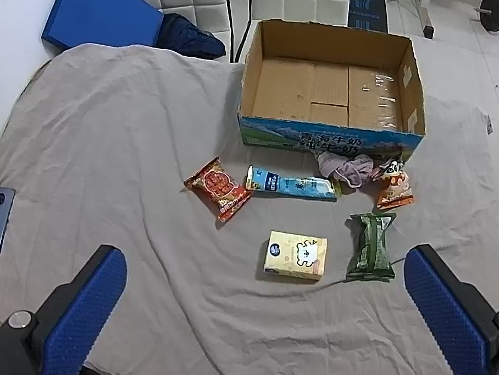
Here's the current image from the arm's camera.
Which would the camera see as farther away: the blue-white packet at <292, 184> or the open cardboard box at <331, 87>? The open cardboard box is further.
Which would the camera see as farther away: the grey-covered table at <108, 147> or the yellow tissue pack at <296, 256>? The grey-covered table is further.
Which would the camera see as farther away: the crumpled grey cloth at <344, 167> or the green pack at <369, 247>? The crumpled grey cloth is further.
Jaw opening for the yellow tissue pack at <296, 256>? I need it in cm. Around 8.2 centimeters, I'd say.
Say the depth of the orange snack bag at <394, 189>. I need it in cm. Maybe 49.7 centimeters.
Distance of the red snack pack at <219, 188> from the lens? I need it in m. 0.514 meters from the camera.
